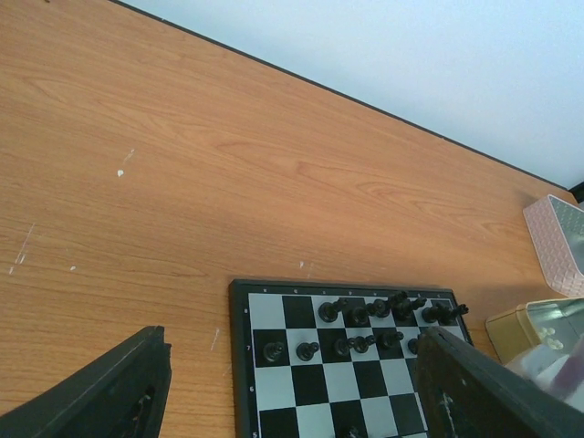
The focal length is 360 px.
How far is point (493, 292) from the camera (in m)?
0.497
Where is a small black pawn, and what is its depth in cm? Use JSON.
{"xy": [305, 350], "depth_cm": 30.7}
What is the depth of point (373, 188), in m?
0.507
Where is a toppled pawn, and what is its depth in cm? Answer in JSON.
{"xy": [404, 309], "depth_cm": 37.8}
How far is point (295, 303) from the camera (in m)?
0.337
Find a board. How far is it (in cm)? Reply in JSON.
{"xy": [329, 396], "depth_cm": 30.2}
